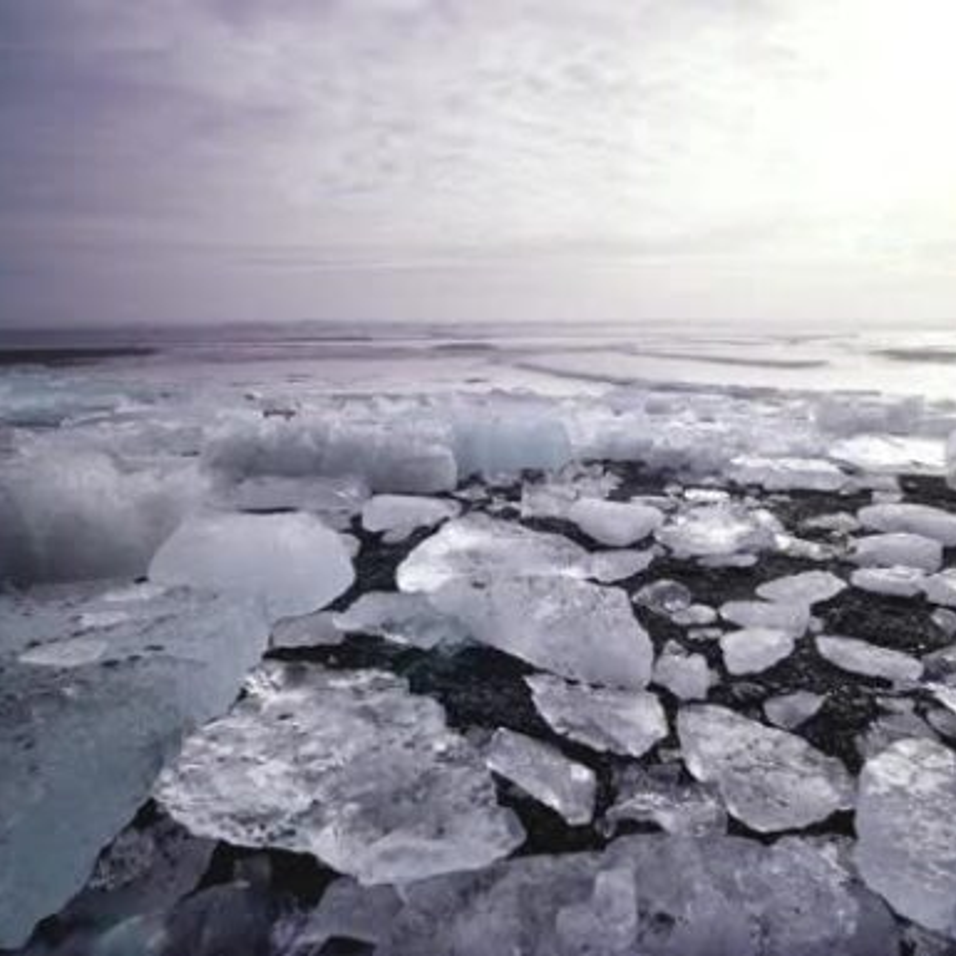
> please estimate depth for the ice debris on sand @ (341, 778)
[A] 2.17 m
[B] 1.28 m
[B]
